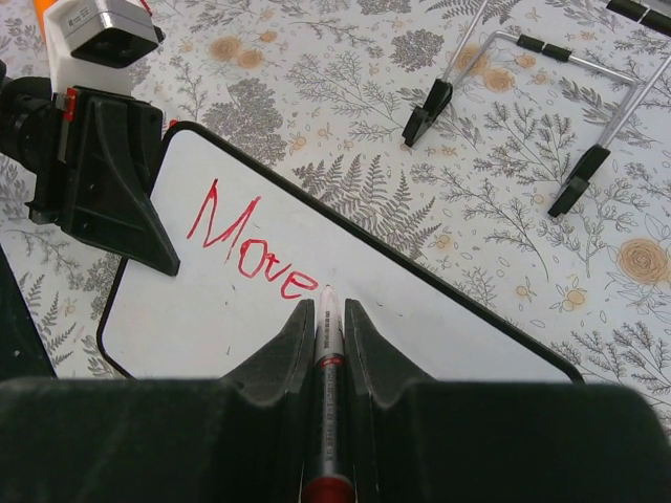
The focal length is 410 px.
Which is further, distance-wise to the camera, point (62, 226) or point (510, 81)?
point (510, 81)

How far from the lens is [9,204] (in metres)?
0.46

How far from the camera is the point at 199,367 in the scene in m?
0.30

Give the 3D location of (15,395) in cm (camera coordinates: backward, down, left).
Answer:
(-3.5, 1.2, 2.8)

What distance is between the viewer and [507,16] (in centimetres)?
45.4

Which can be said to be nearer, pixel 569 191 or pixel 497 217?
pixel 569 191

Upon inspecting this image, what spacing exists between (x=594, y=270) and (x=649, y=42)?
0.26 metres

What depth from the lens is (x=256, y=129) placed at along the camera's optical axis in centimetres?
44.9

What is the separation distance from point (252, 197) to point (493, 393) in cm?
23.8

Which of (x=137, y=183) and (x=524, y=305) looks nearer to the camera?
(x=137, y=183)

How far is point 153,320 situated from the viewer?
1.000 feet

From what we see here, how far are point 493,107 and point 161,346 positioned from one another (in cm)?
37.7

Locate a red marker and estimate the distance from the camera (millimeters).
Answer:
(327,367), 104 millimeters

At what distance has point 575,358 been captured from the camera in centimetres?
32.0

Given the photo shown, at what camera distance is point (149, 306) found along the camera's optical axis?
30.4 cm

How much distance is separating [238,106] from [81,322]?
28.0 centimetres

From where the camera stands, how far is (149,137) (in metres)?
0.30

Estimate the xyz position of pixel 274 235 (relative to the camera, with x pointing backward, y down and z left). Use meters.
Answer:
(-0.258, -0.013, 0.039)
